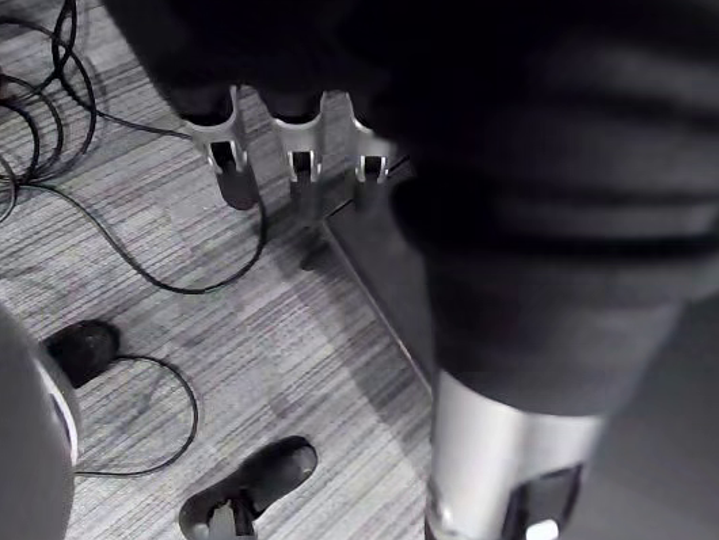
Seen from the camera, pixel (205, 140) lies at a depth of 12.0 cm.
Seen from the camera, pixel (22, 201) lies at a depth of 49.4 cm.
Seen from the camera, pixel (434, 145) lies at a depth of 4.8 cm.
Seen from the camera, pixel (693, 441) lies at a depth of 18.1 cm.
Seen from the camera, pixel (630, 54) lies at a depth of 3.6 cm.
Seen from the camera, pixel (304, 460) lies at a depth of 57.4 cm.
